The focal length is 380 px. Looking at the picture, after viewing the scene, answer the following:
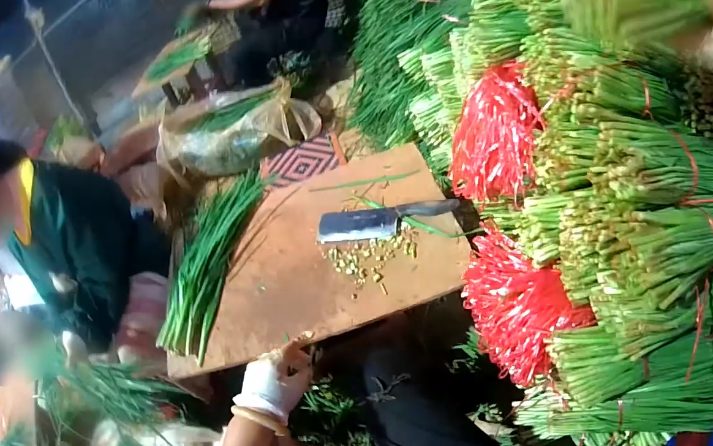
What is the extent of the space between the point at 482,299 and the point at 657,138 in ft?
1.050

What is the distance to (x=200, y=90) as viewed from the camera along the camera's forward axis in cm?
191.0

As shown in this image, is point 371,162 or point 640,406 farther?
point 371,162

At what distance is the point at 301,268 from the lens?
73.6cm

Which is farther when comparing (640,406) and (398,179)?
(398,179)

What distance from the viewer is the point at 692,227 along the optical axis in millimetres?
256

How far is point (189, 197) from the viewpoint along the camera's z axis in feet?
5.209

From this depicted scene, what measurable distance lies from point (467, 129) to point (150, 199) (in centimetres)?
150.5

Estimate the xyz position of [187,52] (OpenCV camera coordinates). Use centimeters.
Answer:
(-98.8, -86.7, 177.5)

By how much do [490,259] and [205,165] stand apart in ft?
4.317

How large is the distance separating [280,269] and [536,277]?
1.587ft

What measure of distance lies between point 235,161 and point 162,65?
85.1 cm

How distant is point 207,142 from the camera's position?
4.824 ft

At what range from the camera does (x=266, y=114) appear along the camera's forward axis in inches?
55.91

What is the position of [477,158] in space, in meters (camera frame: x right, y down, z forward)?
(0.186, -0.099, 0.556)

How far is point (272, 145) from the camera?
1465 mm

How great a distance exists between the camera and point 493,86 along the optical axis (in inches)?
19.89

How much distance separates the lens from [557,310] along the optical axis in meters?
0.435

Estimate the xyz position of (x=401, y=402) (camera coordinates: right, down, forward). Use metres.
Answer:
(0.047, 0.242, 0.467)

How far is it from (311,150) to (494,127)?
27.65 inches
